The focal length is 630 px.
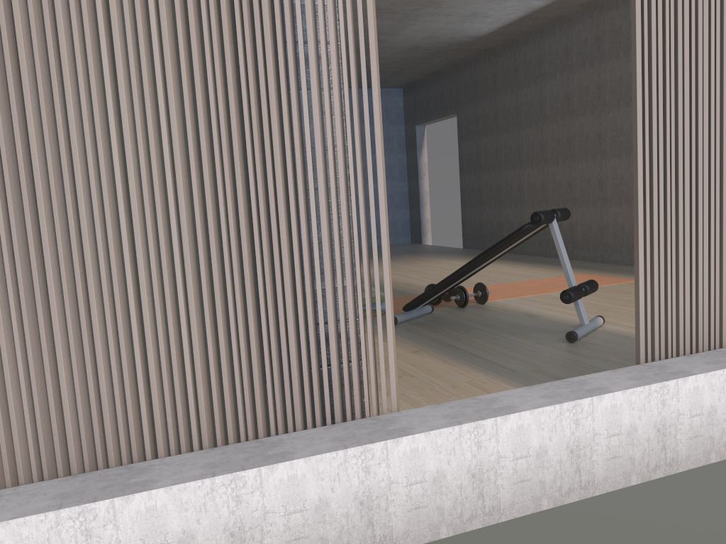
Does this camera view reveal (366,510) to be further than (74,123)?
Yes

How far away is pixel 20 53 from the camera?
1452 millimetres

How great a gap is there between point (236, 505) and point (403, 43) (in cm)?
727

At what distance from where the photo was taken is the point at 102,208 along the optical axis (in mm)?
1556

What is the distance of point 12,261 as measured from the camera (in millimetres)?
1492

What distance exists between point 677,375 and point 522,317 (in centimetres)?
231

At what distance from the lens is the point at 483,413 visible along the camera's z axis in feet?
5.88

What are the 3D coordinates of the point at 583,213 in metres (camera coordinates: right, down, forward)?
(2.50, -0.66, 7.14)

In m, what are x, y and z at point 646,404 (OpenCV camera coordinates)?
(0.88, 0.41, 1.95)

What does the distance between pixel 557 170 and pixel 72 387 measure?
268 inches

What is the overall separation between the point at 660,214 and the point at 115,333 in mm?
1790

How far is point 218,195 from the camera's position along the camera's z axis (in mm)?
1677

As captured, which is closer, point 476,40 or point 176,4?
point 176,4

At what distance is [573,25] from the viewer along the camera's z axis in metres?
6.96

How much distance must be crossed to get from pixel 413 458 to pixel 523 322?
266 centimetres

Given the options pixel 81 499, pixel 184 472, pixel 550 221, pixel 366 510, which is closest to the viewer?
pixel 81 499

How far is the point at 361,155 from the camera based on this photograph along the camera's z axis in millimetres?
1800

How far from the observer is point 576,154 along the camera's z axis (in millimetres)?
7143

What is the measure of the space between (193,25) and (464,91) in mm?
8172

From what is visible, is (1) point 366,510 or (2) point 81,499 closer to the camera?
(2) point 81,499

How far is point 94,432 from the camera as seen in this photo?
1.58 meters

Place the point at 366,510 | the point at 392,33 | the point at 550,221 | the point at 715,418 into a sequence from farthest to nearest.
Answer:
the point at 392,33, the point at 550,221, the point at 715,418, the point at 366,510

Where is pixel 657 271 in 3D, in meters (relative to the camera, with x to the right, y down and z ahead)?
(1.02, 0.00, 2.18)
